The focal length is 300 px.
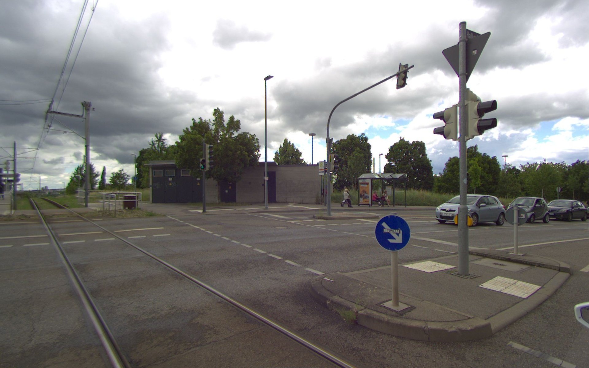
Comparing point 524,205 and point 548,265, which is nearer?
point 548,265

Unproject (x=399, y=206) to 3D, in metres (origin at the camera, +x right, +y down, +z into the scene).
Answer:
(8.40, 1.57, 24.70)

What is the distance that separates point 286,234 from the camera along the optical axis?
33.5 ft

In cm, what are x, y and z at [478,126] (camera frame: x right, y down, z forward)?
(303, -96, 505)

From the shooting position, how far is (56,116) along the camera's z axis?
2459cm

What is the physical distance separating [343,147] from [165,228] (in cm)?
3389

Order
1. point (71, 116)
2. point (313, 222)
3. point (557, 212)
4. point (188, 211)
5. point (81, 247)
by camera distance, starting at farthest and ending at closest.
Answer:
point (71, 116) → point (557, 212) → point (188, 211) → point (313, 222) → point (81, 247)

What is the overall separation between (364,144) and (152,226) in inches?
1400

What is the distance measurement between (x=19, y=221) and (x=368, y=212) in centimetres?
1820

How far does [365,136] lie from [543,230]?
33188 mm

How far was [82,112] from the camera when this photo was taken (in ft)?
84.7

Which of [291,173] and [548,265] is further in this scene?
[291,173]

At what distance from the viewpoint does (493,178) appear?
153 ft

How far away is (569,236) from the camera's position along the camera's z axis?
1099 centimetres

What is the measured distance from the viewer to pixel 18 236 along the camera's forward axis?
1025cm

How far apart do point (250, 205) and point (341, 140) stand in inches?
939

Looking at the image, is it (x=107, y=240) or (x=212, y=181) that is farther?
(x=212, y=181)

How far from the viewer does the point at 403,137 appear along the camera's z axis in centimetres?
4603

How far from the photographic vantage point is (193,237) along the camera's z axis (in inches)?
380

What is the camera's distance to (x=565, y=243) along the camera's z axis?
932 cm

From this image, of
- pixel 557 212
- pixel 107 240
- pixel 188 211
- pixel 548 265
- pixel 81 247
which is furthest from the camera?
pixel 557 212

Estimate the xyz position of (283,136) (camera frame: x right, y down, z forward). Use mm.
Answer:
(-1949, -7365, 46030)

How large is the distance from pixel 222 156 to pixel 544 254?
1923 centimetres
